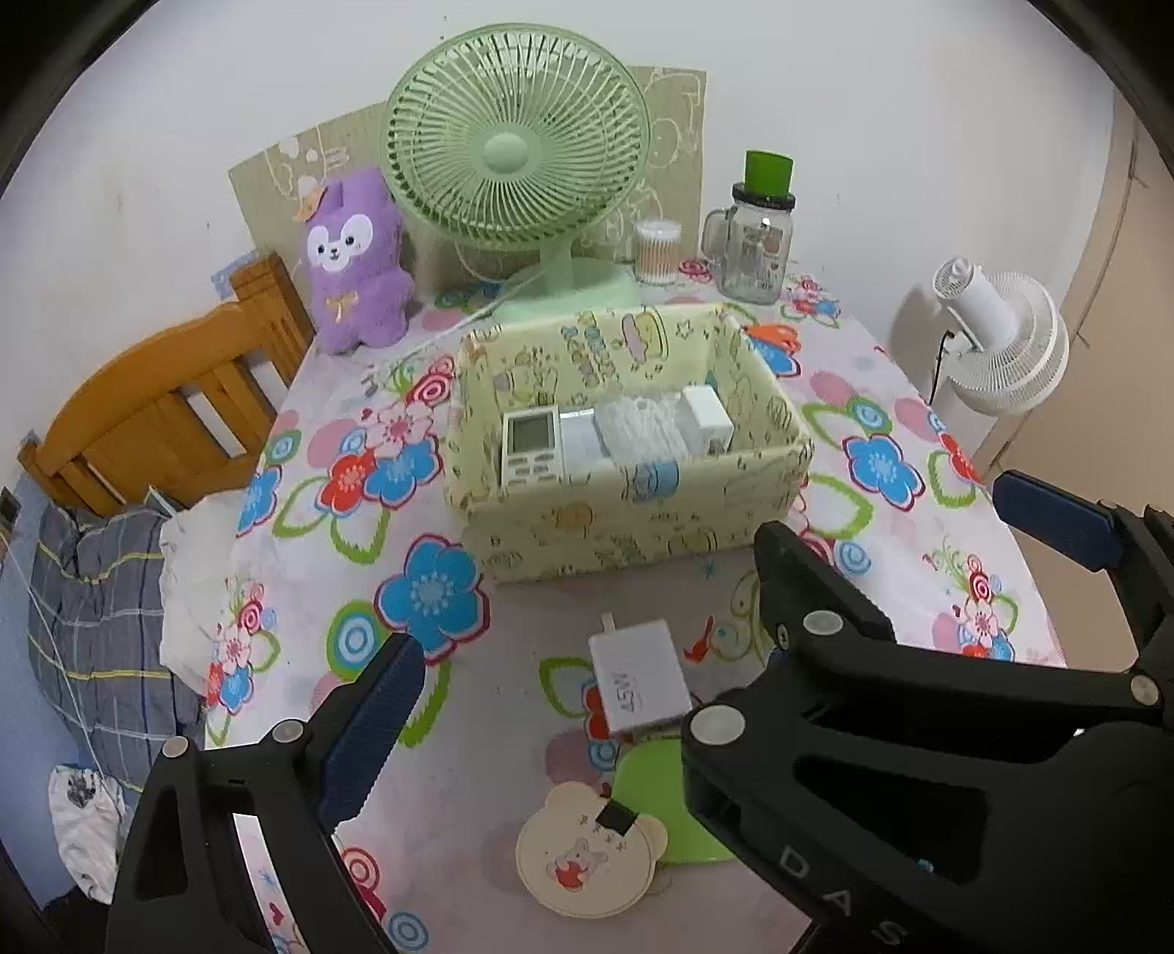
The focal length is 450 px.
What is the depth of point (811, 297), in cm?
49.2
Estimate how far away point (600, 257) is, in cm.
54.4
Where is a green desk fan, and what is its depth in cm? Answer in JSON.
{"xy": [514, 147], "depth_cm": 24.4}
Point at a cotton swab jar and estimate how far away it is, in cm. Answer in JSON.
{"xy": [657, 252], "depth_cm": 47.2}
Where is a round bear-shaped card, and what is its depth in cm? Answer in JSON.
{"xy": [580, 859], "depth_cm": 18.4}
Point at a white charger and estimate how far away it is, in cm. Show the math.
Location: (639, 683)
Edges: (595, 683), (679, 661)
Size in the image = √((679 - 595)² + (683 - 661)²) = 87 px
Actual size ≈ 4.7 cm
Depth = focal length · actual size / size in the image = 450 · 4.7 / 87 = 24.3 cm
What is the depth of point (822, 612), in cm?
7.3
